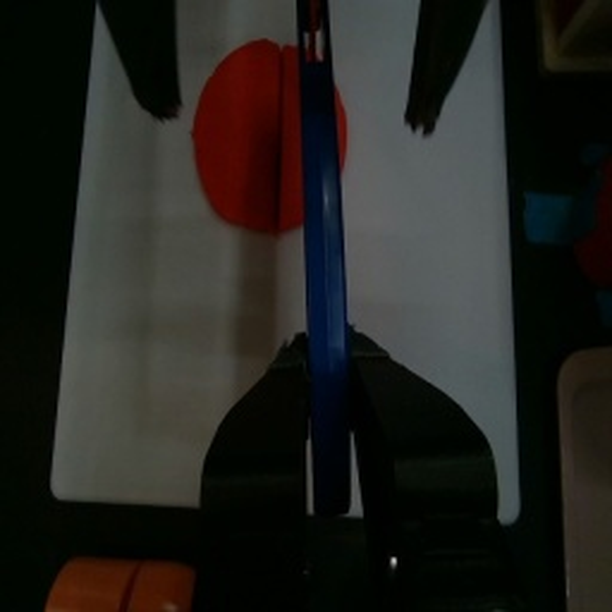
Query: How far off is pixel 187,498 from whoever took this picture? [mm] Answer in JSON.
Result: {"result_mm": 206}
